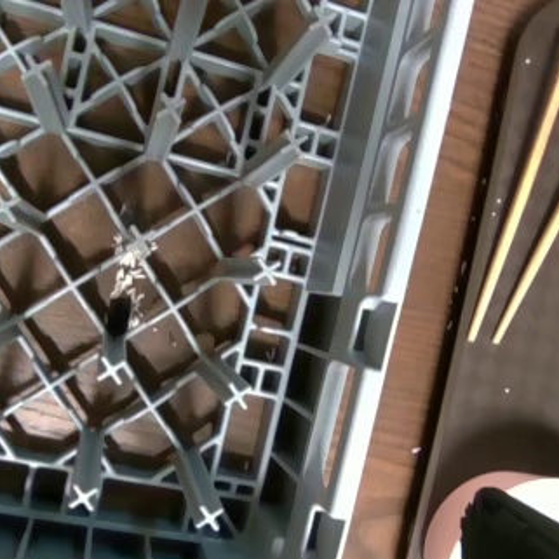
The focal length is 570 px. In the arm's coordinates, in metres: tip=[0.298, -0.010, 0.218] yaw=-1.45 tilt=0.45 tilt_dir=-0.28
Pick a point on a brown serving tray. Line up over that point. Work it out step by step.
Brown serving tray: pixel (549, 411)
Where the gripper would land: (134, 356)
Gap right in the image ~ 0.264 m
Gap up in the image ~ -0.037 m
Image right, in the arm's axes = (cos(yaw), sin(yaw)) = (cos(-1.45), sin(-1.45)) = (0.121, -0.993)
Image up, in the arm's axes = (-sin(yaw), cos(yaw)) = (0.993, 0.121)
Move = gap right * image right + gap up * image up = 0.264 * (0.121, -0.993) + (-0.037) * (0.993, 0.121) = (-0.005, -0.267) m
New position = tip + move = (0.298, -0.010) + (-0.005, -0.267) = (0.293, -0.277) m
Length of the move = sqrt((-0.005)**2 + (-0.267)**2) = 0.267 m
Lined up to begin with (within 0.02 m)? 0.267 >= 0.02, so no
